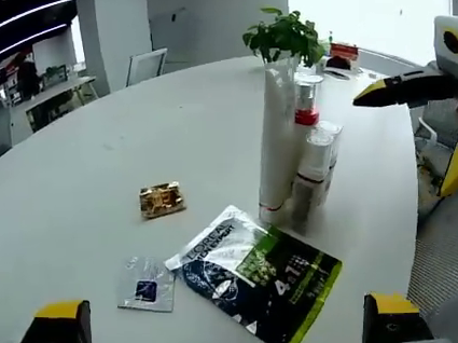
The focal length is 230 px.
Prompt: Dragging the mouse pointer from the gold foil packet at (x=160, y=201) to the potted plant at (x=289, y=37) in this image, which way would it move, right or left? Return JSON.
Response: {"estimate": "right"}

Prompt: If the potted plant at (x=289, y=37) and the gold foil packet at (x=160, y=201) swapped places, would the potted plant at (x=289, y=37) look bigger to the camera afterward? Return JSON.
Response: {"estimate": "yes"}

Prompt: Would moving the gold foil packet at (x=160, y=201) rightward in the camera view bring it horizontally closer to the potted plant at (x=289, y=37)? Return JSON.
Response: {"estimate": "yes"}

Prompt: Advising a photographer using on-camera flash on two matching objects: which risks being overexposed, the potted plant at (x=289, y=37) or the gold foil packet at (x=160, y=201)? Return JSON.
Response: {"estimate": "the gold foil packet"}

